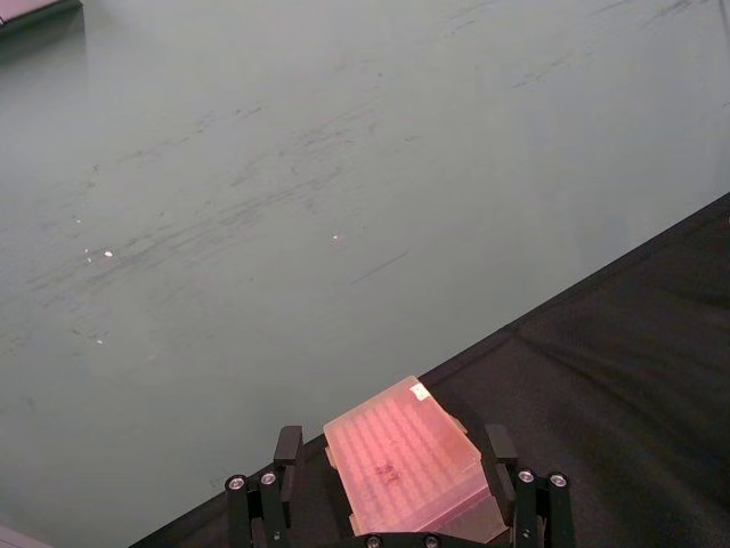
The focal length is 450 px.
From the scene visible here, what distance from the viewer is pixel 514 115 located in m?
0.792

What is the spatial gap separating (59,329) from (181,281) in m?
0.171

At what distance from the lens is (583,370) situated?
33.4cm

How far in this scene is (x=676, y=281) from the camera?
0.385 meters

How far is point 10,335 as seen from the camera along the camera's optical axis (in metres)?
0.596

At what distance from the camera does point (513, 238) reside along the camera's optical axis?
2.805 feet

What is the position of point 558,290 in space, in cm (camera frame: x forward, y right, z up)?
(92.5, 39.4, -4.7)

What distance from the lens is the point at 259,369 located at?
72.7cm

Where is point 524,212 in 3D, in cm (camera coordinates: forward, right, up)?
(84.9, 29.7, 10.4)

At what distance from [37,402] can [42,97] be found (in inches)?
16.16

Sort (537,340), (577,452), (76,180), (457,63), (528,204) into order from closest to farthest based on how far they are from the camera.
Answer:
1. (577,452)
2. (537,340)
3. (76,180)
4. (457,63)
5. (528,204)

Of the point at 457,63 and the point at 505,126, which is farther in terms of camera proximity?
the point at 505,126

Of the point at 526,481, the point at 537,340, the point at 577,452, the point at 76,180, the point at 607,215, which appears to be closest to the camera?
the point at 526,481

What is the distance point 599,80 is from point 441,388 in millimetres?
734

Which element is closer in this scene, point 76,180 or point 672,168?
point 76,180

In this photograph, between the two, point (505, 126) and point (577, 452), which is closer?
point (577, 452)

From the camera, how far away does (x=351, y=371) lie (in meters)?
0.789

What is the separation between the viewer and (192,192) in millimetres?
646

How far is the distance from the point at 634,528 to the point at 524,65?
0.744 m

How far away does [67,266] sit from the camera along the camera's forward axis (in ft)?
1.989

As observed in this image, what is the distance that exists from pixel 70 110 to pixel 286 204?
1.006ft

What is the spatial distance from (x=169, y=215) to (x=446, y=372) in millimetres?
461

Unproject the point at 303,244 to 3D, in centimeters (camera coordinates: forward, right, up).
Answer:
(71.7, -10.1, 3.7)
